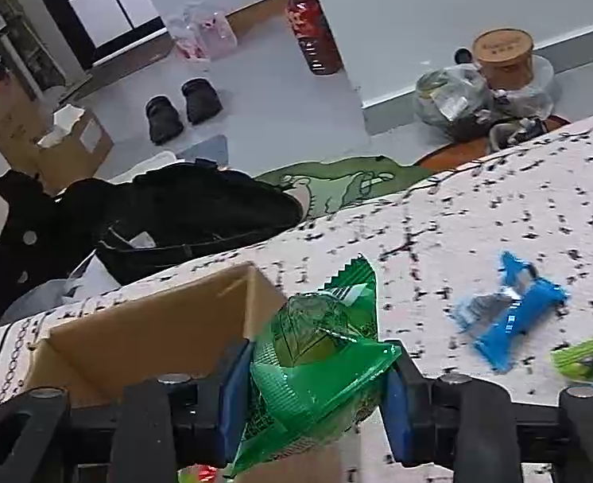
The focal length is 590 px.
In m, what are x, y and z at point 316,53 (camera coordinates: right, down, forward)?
(0.059, -0.560, 1.711)

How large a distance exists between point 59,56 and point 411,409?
3.353m

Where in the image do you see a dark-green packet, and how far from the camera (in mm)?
(312, 368), 131 mm

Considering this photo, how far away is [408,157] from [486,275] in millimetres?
983

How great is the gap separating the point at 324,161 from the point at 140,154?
0.768 meters

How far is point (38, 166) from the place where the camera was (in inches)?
73.08

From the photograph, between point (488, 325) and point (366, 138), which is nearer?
point (488, 325)

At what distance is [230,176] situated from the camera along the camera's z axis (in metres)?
1.242

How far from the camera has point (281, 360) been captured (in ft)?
0.443

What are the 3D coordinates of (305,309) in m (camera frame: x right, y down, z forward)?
(0.002, 0.017, 0.145)

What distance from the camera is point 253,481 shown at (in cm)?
21.1

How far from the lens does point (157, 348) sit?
341 mm

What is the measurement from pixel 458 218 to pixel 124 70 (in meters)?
2.730

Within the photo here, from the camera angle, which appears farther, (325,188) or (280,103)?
(280,103)

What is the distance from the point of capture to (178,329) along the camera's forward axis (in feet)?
1.081

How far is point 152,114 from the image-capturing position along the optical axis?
75.10 inches

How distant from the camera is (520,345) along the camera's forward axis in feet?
0.993
